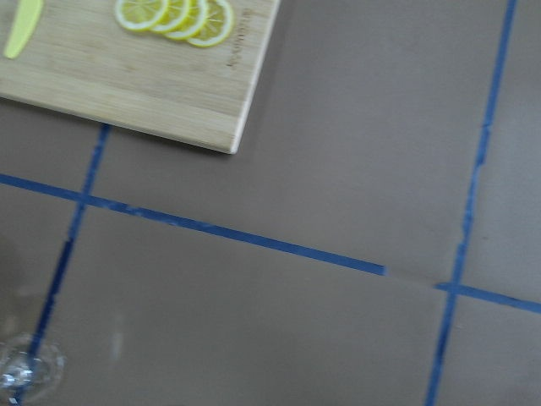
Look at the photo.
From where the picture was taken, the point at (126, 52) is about 41.5 cm away.
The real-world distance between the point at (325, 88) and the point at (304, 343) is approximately 26.9 cm.
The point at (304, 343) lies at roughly 39.3 cm from the camera.
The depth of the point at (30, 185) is 41.4 cm.
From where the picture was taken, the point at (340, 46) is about 43.2 cm away.
